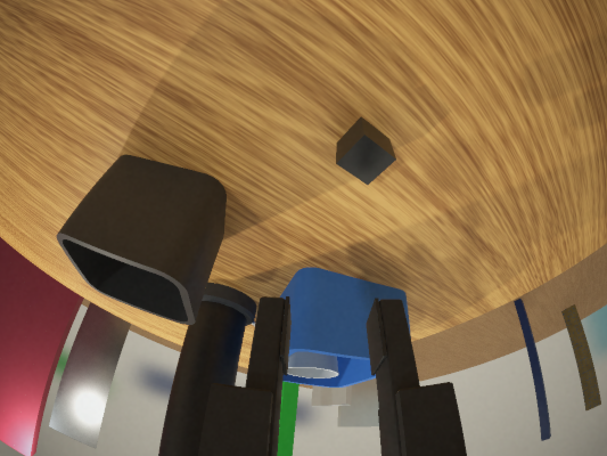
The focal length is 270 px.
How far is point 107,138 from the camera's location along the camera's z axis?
161mm

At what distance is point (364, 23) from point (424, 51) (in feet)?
0.111

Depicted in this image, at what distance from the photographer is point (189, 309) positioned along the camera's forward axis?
0.160 metres

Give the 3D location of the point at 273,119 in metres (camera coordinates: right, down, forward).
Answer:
(-0.018, -0.063, 0.146)

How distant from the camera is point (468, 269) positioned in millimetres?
236

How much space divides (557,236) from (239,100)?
31.3cm

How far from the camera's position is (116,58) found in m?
0.115

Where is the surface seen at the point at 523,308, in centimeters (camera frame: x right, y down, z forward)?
(178.4, 67.3, 159.0)

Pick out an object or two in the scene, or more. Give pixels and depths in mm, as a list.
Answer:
- block (364,152): 131 mm
- bin (149,236): 136 mm

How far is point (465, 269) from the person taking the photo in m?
0.236

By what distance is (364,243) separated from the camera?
0.219 m

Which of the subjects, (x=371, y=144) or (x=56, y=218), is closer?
(x=371, y=144)

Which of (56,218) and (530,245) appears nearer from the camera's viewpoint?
(530,245)

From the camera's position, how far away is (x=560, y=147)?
0.402 feet

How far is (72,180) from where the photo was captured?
197mm

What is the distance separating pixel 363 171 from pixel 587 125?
0.181m

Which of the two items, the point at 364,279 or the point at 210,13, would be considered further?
the point at 364,279

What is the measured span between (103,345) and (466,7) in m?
2.540
